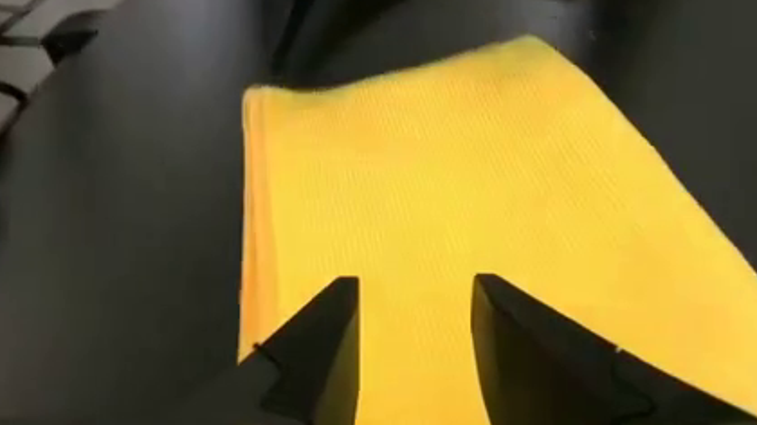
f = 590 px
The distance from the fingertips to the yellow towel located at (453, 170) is 127 millimeters.
